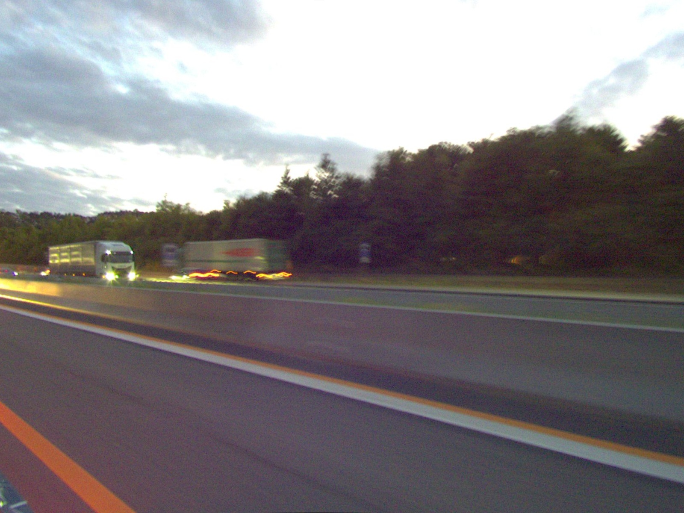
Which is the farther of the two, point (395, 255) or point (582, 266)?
point (395, 255)

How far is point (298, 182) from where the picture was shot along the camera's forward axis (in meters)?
57.1

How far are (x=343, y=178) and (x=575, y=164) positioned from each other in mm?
26413

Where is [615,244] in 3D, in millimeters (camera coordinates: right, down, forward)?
(18199, -801, 29346)

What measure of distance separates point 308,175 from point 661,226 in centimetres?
3215

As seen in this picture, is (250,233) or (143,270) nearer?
(250,233)

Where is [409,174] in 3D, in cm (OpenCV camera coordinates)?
(647, -771, 4148)

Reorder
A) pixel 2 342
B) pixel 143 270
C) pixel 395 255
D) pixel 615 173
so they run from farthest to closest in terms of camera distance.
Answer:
1. pixel 143 270
2. pixel 395 255
3. pixel 615 173
4. pixel 2 342

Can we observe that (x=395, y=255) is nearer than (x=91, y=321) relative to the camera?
No

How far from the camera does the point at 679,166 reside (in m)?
29.1

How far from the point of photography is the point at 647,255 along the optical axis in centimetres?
2831

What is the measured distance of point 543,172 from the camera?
35.1 metres

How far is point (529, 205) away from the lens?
34.5m

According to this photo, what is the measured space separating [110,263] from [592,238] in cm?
3985

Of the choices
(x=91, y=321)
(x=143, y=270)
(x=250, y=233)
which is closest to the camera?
(x=91, y=321)

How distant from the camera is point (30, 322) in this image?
1061cm

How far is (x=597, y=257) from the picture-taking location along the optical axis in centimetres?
3037

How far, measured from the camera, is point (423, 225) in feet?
138

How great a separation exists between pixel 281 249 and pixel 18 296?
21.7 metres

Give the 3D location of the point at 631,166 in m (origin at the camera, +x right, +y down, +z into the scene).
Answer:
(21.28, -6.44, 32.46)

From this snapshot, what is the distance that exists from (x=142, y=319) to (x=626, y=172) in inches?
1382

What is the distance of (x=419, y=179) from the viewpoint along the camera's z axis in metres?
44.1

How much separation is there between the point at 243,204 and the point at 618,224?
44.0 metres
